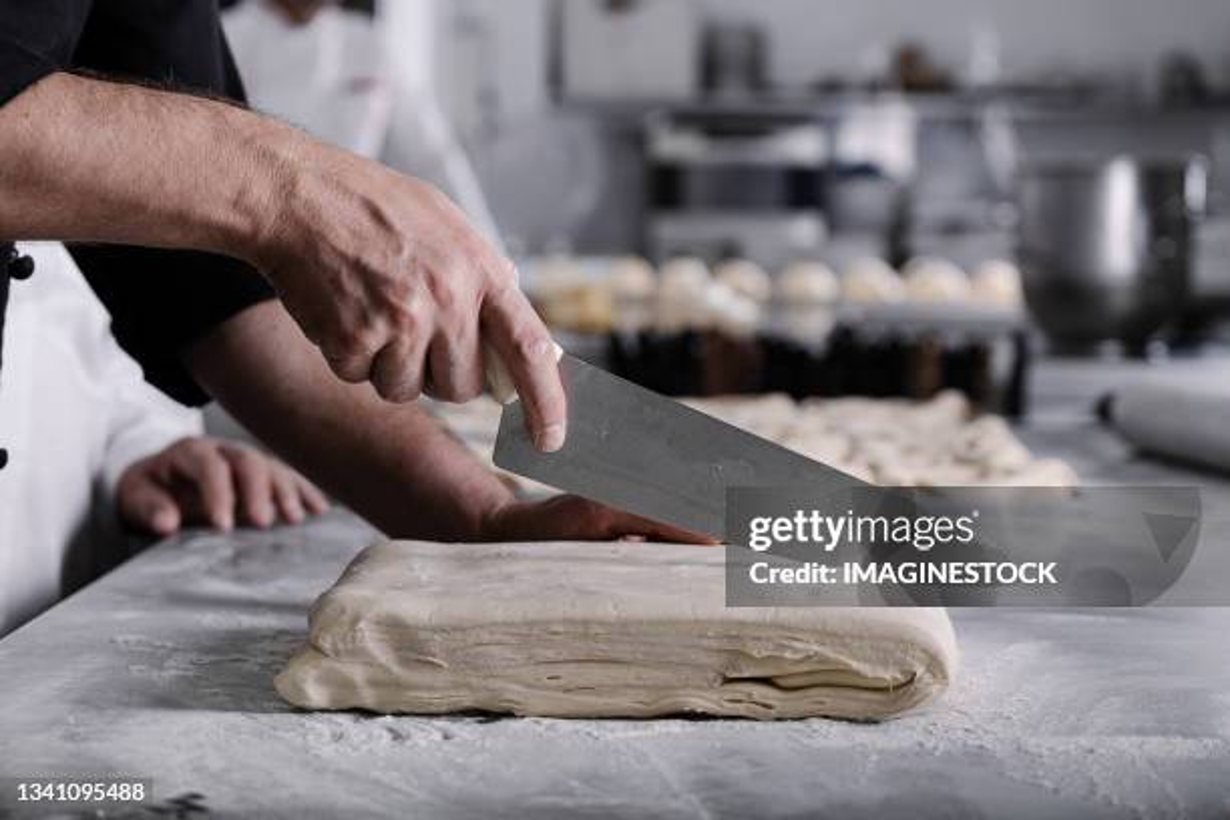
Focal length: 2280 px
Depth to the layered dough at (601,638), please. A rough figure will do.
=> 1009 mm
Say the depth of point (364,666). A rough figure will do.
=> 1006 mm
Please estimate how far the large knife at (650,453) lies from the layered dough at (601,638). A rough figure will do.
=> 103 mm
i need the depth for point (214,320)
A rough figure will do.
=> 1223 mm
